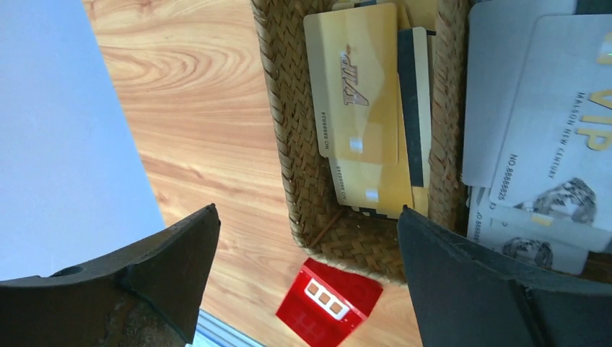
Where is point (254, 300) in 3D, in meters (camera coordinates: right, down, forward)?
(-0.072, 0.156, 0.393)

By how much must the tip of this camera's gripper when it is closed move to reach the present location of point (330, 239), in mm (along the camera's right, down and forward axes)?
(14, 23, 50)

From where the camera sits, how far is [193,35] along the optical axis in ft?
0.839

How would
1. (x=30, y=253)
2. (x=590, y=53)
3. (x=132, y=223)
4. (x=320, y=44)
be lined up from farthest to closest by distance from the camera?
(x=132, y=223), (x=30, y=253), (x=320, y=44), (x=590, y=53)

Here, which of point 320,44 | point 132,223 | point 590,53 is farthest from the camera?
point 132,223

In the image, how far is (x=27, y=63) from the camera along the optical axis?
0.330 m

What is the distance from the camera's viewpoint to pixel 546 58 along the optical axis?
124mm

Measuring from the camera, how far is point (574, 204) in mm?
139

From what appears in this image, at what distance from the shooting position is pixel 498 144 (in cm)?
14.6

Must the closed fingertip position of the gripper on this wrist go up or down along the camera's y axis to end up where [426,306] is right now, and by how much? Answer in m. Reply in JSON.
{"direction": "down", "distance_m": 0.030}

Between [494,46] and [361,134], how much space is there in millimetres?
79

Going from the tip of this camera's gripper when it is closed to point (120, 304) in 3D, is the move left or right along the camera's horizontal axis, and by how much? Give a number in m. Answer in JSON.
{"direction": "left", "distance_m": 0.042}

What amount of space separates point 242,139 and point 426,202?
6.53 inches

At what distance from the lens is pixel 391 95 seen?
16.7 centimetres

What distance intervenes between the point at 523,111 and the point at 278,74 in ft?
0.377

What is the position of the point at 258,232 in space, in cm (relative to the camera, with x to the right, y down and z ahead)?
(-5.5, 5.8, 32.3)

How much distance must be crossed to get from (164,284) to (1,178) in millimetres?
374

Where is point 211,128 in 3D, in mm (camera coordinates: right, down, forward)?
(-94, -45, 293)

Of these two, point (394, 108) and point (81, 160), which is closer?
point (394, 108)

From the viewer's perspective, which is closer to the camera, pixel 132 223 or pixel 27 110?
pixel 27 110

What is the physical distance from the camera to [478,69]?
0.138 meters

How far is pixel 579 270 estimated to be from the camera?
15.1 cm

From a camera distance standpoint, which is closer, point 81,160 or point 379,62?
point 379,62

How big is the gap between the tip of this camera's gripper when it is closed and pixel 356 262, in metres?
0.051

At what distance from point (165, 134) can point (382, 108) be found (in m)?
0.262

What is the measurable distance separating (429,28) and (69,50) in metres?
0.400

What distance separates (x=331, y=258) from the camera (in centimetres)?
18.3
